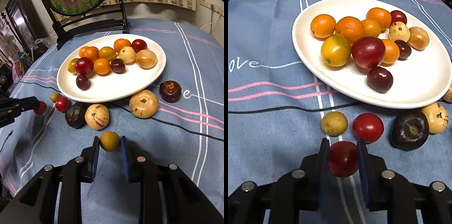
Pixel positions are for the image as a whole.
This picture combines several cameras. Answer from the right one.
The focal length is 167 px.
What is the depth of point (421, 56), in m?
0.262
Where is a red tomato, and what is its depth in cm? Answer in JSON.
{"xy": [367, 127], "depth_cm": 16.4}
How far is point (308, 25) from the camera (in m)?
0.238
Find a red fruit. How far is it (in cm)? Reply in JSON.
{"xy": [343, 158], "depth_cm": 12.3}
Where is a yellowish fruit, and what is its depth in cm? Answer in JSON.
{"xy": [334, 123], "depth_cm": 16.4}
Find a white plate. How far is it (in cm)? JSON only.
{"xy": [418, 88], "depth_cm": 22.0}
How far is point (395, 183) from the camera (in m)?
0.070
